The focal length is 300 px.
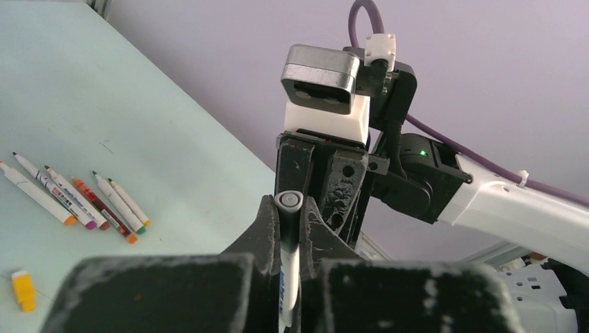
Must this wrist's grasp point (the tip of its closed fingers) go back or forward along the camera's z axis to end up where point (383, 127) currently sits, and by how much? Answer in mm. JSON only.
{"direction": "forward", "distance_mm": 111}

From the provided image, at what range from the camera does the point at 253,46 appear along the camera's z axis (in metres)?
0.618

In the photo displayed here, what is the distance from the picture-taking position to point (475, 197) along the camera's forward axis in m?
0.263

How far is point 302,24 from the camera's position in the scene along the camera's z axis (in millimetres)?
574

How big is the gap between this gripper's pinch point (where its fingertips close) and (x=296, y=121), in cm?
7.5

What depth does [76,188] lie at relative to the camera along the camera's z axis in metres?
0.387

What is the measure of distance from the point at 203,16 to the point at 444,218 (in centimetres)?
59.9

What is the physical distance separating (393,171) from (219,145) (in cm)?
43.9

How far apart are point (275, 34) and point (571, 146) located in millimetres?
593

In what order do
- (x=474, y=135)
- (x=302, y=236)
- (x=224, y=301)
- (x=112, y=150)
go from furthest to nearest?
(x=474, y=135)
(x=112, y=150)
(x=302, y=236)
(x=224, y=301)

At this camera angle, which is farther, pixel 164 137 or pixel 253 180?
pixel 253 180

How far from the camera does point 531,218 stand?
26.3 cm

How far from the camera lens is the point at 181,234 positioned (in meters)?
0.444

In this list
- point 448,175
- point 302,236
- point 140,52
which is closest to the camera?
point 302,236

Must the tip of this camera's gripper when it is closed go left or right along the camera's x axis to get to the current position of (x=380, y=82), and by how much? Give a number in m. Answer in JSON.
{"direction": "right", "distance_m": 0.052}

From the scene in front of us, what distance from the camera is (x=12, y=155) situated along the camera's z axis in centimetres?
36.6

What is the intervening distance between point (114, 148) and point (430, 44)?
56.2cm

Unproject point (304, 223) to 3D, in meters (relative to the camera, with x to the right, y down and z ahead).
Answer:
(0.003, 0.020, 0.106)

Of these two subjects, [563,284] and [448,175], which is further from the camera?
[563,284]

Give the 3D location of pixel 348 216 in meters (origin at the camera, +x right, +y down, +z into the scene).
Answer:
(0.035, 0.033, 0.202)

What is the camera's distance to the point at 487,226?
276 millimetres

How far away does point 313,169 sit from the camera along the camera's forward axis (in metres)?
0.204

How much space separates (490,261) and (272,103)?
0.581 m

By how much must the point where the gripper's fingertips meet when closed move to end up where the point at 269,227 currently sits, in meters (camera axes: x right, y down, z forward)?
(-0.007, 0.003, -0.049)

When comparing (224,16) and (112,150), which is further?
(224,16)

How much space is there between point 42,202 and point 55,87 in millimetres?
215

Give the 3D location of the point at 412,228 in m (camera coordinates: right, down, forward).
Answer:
(0.274, 0.146, 0.706)
